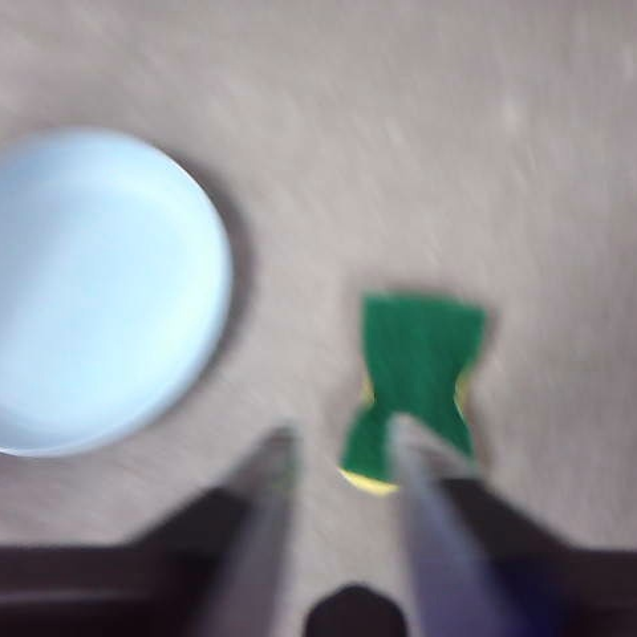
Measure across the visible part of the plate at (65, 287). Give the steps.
True size ~ 20.3 cm
Opposite edges: (74, 130), (74, 453)
Size in pixels = 453 - 130 = 323 px
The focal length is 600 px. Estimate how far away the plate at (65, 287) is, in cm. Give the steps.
Depth = focal length * true size / size in pixels = 600 * 20.3 / 323 = 37.7 cm
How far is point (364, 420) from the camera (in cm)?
30.6
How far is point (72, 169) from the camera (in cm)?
39.1
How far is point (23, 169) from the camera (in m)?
0.387
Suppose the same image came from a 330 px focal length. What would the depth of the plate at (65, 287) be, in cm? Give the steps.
Depth = focal length * true size / size in pixels = 330 * 20.3 / 323 = 20.7 cm
